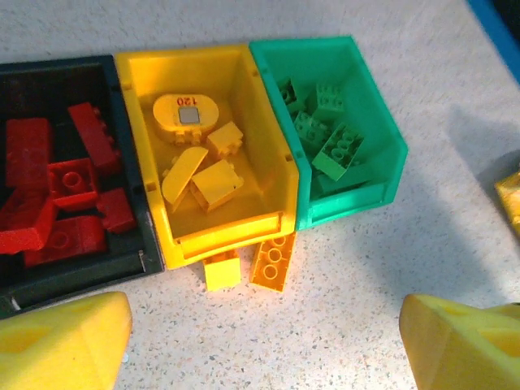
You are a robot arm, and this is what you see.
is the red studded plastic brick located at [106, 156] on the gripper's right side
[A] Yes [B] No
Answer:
[B] No
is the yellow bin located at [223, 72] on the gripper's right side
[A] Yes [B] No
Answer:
[B] No
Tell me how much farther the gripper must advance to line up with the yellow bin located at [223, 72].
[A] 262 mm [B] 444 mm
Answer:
[A] 262 mm
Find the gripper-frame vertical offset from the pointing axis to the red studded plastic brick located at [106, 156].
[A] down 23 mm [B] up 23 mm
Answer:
[A] down 23 mm
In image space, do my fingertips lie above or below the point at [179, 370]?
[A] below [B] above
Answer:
[B] above
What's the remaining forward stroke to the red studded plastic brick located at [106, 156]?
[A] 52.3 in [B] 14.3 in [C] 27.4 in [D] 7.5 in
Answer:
[D] 7.5 in
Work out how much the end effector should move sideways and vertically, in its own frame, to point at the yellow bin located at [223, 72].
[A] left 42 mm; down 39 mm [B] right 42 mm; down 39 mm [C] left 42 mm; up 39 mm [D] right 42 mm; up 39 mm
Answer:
[C] left 42 mm; up 39 mm
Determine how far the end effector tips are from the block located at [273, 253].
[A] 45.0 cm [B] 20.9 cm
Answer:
[B] 20.9 cm
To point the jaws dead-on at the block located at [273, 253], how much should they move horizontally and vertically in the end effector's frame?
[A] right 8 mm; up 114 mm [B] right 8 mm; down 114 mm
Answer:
[B] right 8 mm; down 114 mm
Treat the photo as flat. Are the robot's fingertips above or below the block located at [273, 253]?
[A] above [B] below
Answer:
[B] below
